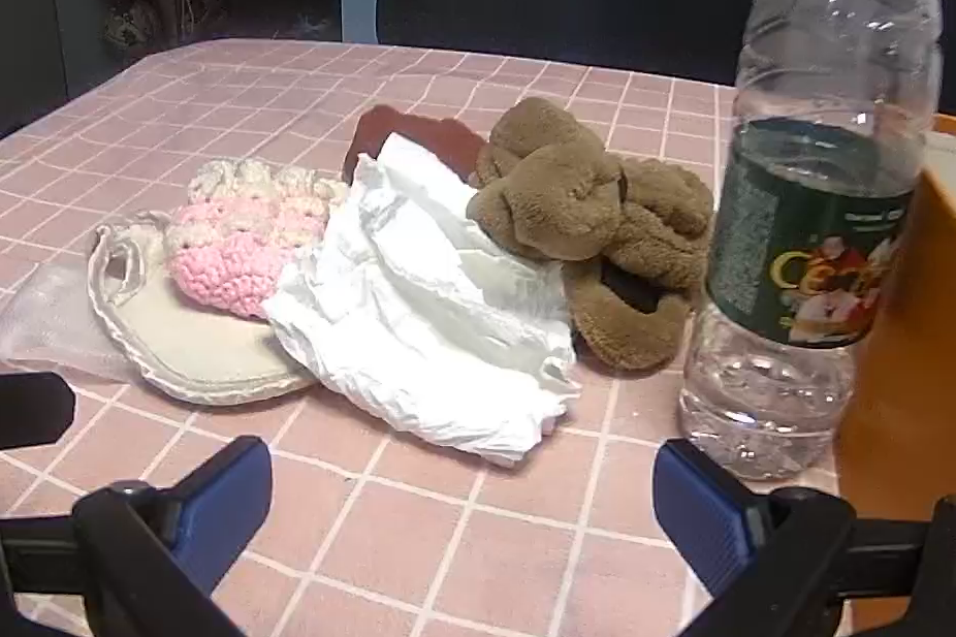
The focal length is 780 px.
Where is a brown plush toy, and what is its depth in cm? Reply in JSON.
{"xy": [629, 228], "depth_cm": 30.4}
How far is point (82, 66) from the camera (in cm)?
251.8
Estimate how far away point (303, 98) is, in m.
0.59
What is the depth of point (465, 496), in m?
0.25
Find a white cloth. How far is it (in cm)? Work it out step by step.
Pixel: (439, 331)
Edge pixels: (328, 227), (557, 417)
Size in pixels = √((557 - 328)² + (417 - 227)²) = 298 px
Physical size ≈ 11.0 cm
Distance = focal length × physical size / size in pixels = 780 × 11.0 / 298 = 28.8 cm
